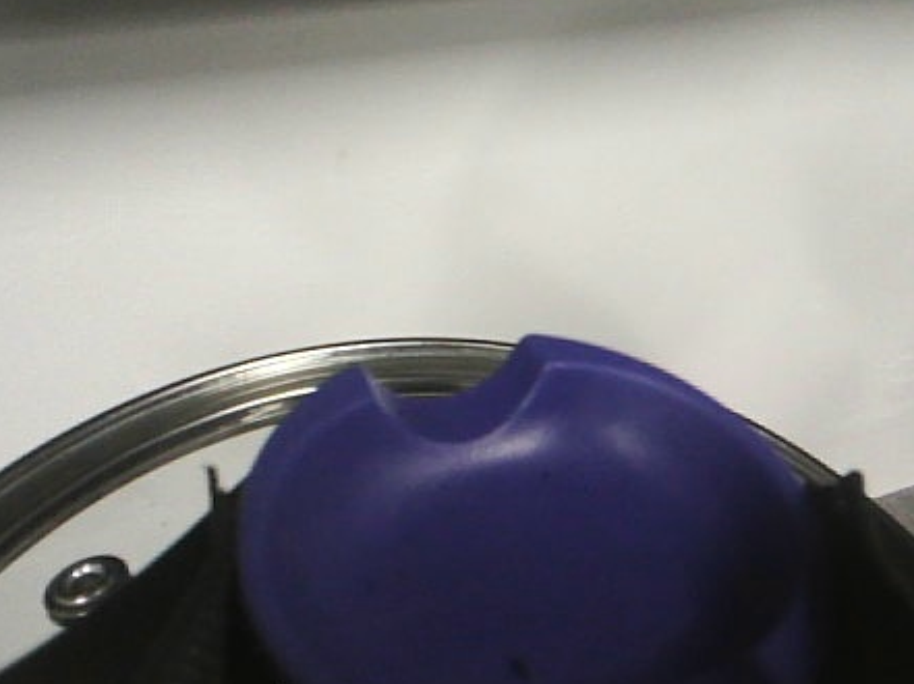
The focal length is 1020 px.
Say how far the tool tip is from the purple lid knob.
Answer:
My estimate: 1.5 cm.
